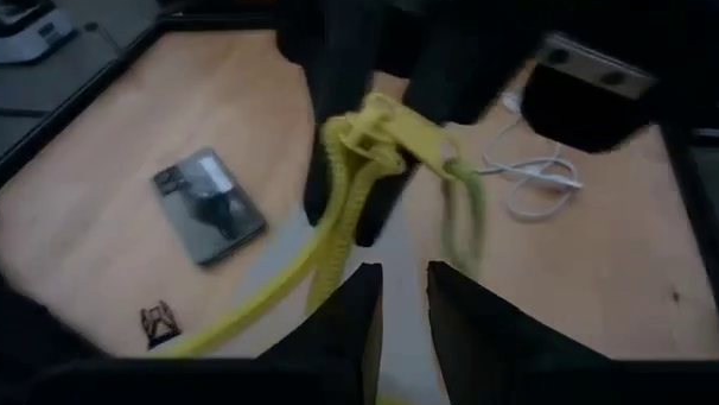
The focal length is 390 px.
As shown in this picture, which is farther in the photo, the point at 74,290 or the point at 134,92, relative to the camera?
the point at 134,92

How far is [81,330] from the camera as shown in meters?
0.326

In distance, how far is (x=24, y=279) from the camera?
1.224 ft

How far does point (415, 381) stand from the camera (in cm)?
26.1

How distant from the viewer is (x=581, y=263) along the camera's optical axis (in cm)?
29.9

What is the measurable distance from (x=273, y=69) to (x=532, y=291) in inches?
17.94

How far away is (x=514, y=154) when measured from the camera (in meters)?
0.383

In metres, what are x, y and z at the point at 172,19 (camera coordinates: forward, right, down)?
(0.687, -0.331, -0.324)

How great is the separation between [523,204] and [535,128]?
212 millimetres

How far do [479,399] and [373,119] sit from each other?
5.6 cm

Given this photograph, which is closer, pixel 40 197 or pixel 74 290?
pixel 74 290

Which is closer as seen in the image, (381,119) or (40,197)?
(381,119)

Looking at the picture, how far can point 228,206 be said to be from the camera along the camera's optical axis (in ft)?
1.253

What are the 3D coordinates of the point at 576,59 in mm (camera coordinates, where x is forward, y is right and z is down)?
(123, 70, -46)

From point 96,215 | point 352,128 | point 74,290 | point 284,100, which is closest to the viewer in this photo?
point 352,128

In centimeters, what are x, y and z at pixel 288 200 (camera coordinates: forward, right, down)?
(38.9, -7.1, -0.2)

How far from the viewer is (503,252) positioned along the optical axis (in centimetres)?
31.5

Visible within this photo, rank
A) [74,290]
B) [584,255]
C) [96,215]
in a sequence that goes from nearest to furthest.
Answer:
1. [584,255]
2. [74,290]
3. [96,215]

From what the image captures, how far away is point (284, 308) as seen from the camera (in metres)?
0.316

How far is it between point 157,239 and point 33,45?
3705mm

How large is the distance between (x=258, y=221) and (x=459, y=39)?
29.9 cm

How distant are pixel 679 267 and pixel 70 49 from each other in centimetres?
400.3

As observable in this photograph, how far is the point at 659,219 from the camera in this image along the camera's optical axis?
313 millimetres
